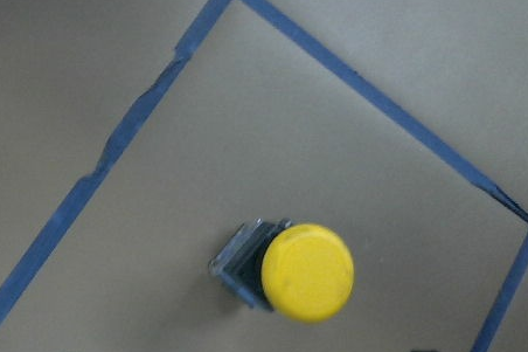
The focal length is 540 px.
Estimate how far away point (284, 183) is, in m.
0.299
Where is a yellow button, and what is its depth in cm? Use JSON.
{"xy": [307, 263], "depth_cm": 21.2}
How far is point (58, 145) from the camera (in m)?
0.267
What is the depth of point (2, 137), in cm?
26.0
